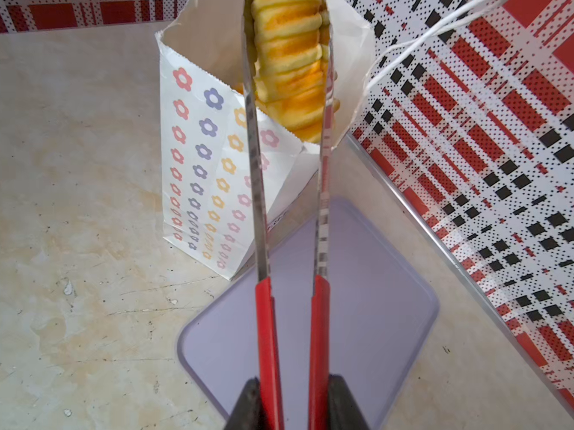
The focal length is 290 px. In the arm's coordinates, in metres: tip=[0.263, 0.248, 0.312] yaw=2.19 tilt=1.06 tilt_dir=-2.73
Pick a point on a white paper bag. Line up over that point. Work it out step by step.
White paper bag: at (204, 178)
Going straight down, the gripper lands at: (202, 421)
Gap right in the picture ≈ -0.042 m
Gap up in the picture ≈ 0.172 m
Picture right, in the arm's axes = (cos(yaw), sin(yaw)) = (cos(2.19), sin(2.19)) = (-0.580, 0.814)
Picture up, in the arm's axes = (-sin(yaw), cos(yaw)) = (-0.814, -0.580)
Move = gap right × picture right + gap up × picture up = -0.042 × (-0.580, 0.814) + 0.172 × (-0.814, -0.580) = (-0.116, -0.134) m
New position = tip + move = (0.263, 0.248) + (-0.116, -0.134) = (0.147, 0.114) m
Distance to move = √((-0.116)² + (-0.134)²) = 0.177 m
Lined up before the move (within 0.02 m)? 0.177 ≥ 0.02, so no
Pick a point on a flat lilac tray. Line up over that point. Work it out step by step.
Flat lilac tray: at (367, 298)
Going straight down, the gripper lands at: (202, 421)
Gap right in the picture ≈ 0.236 m
Gap up in the picture ≈ 0.162 m
Picture right, in the arm's axes = (cos(yaw), sin(yaw)) = (cos(2.19), sin(2.19)) = (-0.580, 0.814)
Picture up, in the arm's axes = (-sin(yaw), cos(yaw)) = (-0.814, -0.580)
Move = gap right × picture right + gap up × picture up = 0.236 × (-0.580, 0.814) + 0.162 × (-0.814, -0.580) = (-0.269, 0.098) m
New position = tip + move = (0.263, 0.248) + (-0.269, 0.098) = (-0.006, 0.346) m
Distance to move = √((-0.269)² + 0.098²) = 0.286 m
Lined up before the move (within 0.02 m)? 0.286 ≥ 0.02, so no
